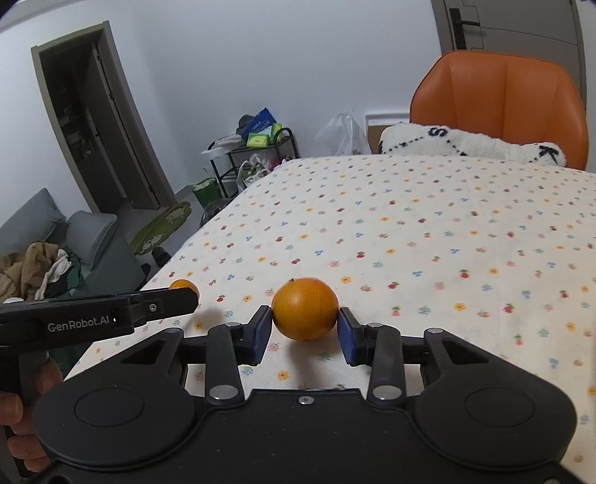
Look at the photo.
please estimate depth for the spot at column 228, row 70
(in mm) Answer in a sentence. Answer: Seen from the camera, the spot at column 228, row 70 lies at a depth of 1598 millimeters.
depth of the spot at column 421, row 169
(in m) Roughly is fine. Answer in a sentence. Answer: The camera sees the spot at column 421, row 169 at a depth of 0.33 meters.
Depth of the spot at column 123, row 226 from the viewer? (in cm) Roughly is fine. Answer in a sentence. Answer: The depth of the spot at column 123, row 226 is 255 centimeters.
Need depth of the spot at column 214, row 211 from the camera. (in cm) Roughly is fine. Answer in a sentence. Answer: Relative to the camera, the spot at column 214, row 211 sits at a depth of 178 centimeters.
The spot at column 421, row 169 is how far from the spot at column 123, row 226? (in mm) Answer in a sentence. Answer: The segment joining the spot at column 123, row 226 and the spot at column 421, row 169 has a length of 3077 millimeters.
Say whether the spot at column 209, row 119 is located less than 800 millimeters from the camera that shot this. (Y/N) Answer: N.
